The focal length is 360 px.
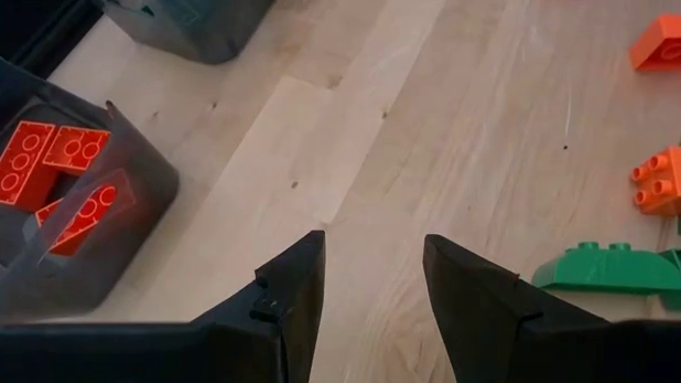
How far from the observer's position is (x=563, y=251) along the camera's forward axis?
0.712 feet

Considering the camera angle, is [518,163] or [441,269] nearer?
[441,269]

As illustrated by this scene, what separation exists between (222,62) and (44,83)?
0.408 ft

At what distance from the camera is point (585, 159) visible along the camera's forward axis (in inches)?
9.28

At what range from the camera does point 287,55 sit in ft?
0.974

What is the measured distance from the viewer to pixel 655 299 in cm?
20.0

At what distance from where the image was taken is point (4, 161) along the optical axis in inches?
10.17

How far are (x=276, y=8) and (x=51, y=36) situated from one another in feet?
0.653

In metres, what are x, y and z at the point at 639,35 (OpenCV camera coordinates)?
(0.224, -0.116, 0.264)

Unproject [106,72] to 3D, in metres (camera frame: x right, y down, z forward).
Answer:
(-0.208, -0.106, 0.315)

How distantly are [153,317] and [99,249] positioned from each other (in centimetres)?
5.6

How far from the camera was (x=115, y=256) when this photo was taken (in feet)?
0.760

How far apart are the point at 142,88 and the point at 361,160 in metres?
0.201

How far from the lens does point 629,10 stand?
273 millimetres

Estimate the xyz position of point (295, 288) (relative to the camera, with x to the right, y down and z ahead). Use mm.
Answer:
(-9, 19, 71)

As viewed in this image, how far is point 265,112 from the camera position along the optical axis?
0.918 ft

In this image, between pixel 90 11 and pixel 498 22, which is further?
pixel 90 11

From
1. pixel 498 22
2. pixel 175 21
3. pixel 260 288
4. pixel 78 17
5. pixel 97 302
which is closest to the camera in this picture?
pixel 260 288

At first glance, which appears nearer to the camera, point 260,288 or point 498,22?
point 260,288

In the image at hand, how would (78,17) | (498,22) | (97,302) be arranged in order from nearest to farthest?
(97,302)
(498,22)
(78,17)

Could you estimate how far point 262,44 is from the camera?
304 mm

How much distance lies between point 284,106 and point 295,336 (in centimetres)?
23.2

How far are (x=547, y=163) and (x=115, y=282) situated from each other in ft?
0.997
